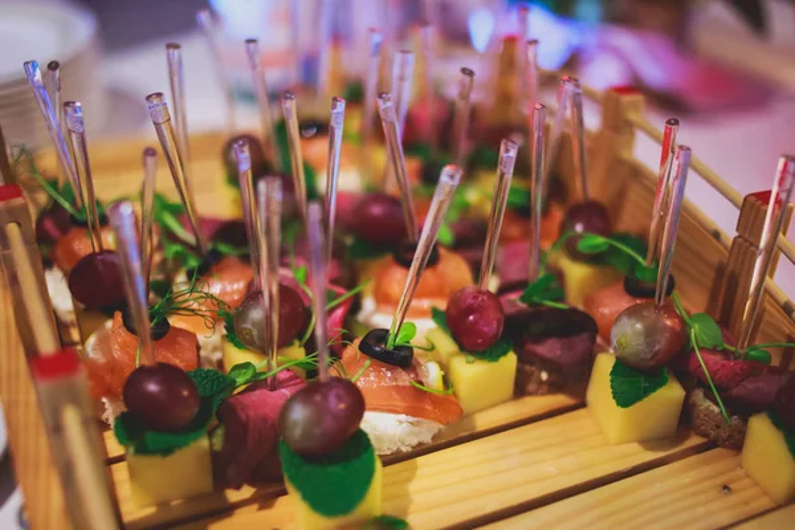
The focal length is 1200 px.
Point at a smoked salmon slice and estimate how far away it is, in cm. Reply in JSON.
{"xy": [398, 390], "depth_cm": 32.3}
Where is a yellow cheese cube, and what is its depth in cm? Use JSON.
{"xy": [636, 415], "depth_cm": 33.1}
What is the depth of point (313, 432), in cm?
28.9
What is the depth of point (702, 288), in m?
0.368
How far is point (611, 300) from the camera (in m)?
0.359
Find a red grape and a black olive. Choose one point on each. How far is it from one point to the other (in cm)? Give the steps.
Red grape: at (322, 416), depth ≈ 28.9 cm
Black olive: at (384, 353), depth ≈ 32.4 cm
Offset in the image plane ≈ 1.9 cm
Depth offset = 32.4 - 28.9 = 3.5 cm
Distance = √(offset in the image plane² + depth offset²) = √(1.9² + 3.5²) = 4.0 cm
